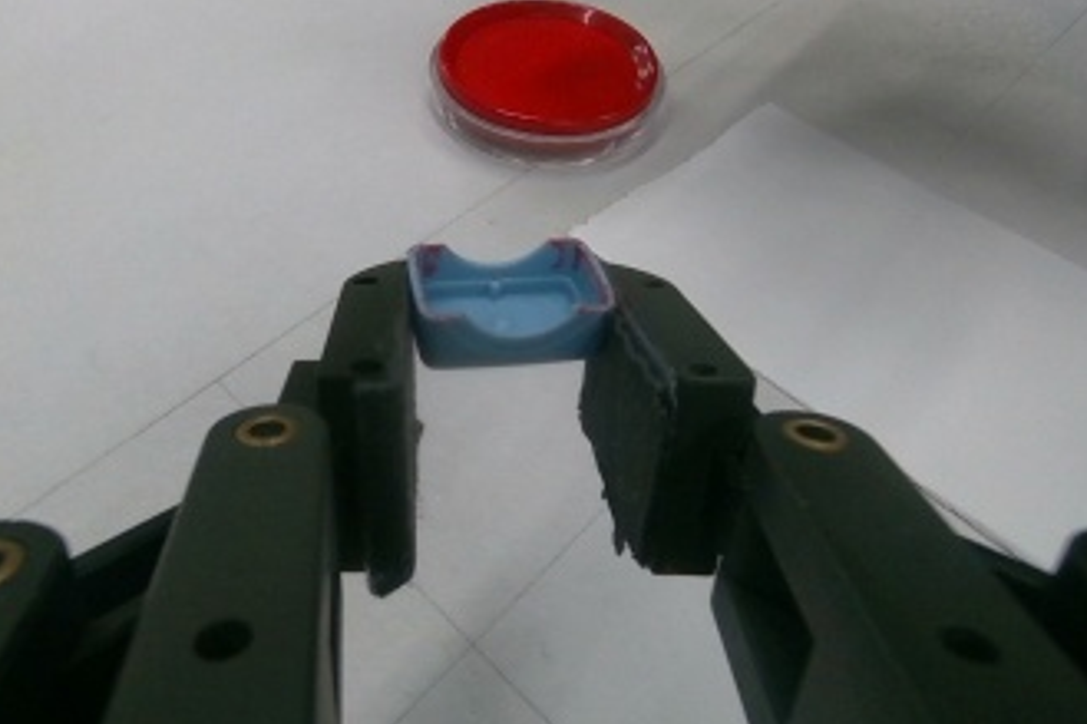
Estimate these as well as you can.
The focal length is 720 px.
Judging by the image, how wide do you think the shallow blue plastic cap at (510, 305) is?
13 mm
How long is the shallow blue plastic cap at (510, 305) at its longest point?
23 mm
Range to the shallow blue plastic cap at (510, 305)?
85 mm
